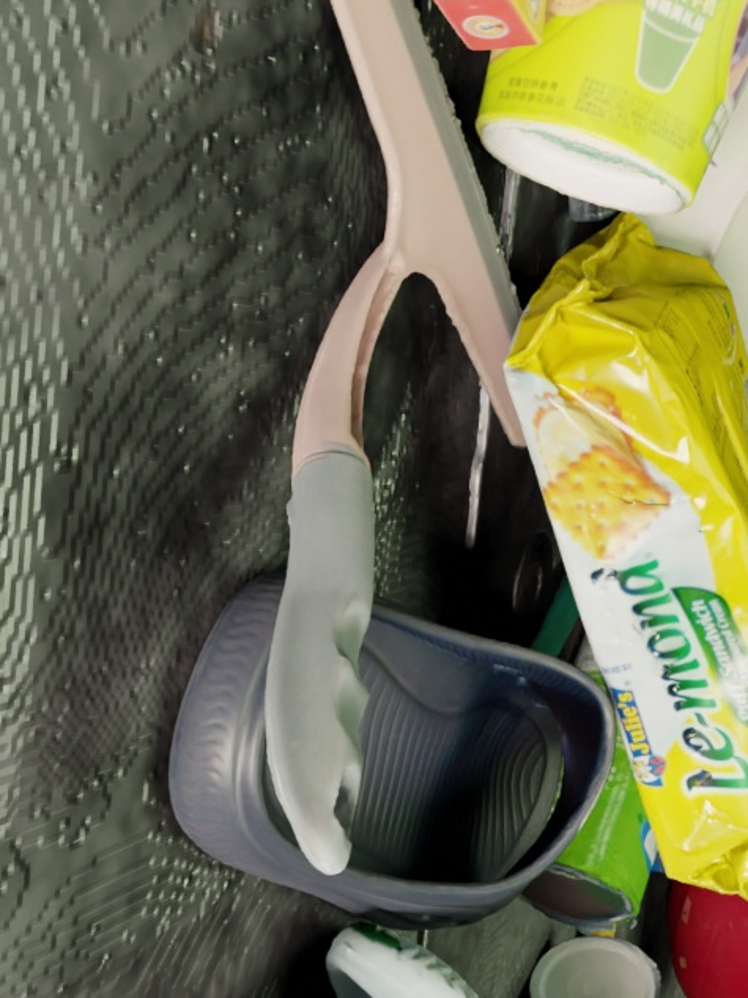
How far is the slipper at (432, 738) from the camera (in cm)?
49.3
